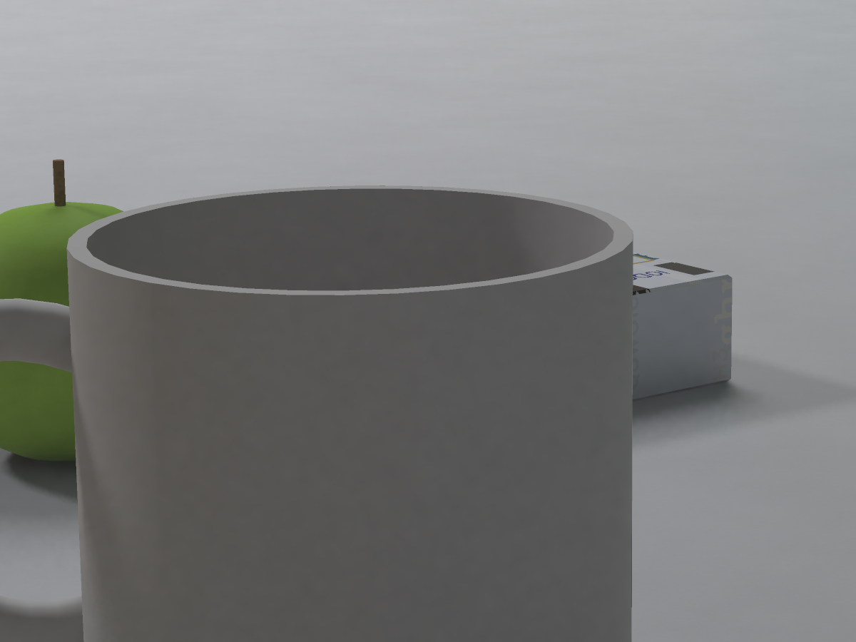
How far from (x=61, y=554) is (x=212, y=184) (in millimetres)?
425

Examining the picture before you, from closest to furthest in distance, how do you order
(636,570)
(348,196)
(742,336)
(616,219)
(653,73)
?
(616,219) → (348,196) → (636,570) → (742,336) → (653,73)

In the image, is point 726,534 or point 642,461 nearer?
point 726,534

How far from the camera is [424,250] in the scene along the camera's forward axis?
18.67 inches

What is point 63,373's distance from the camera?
59.2cm

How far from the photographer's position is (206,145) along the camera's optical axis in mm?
1053

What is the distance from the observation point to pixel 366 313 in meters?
0.391

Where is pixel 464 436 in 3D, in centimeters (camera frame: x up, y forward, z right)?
(-1.7, 39.9, 0.5)

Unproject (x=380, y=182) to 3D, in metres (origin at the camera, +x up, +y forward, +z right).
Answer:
(0.048, 0.967, -0.017)

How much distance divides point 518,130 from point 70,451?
1.622ft

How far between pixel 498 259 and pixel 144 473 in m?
0.087

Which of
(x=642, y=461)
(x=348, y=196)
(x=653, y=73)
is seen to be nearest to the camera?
(x=348, y=196)

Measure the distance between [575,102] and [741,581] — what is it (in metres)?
0.633

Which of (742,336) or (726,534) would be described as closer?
(726,534)

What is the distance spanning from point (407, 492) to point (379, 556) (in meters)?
0.010

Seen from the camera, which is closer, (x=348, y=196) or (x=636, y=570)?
(x=348, y=196)

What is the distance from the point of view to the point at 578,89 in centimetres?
118.5

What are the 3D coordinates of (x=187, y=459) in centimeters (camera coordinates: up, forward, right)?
(-2.0, 40.3, -3.5)

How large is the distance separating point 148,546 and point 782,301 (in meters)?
0.390

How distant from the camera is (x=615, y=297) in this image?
418mm

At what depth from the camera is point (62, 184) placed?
0.613 metres

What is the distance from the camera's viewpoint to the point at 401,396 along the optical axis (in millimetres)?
394

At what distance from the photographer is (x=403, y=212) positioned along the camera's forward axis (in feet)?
1.554
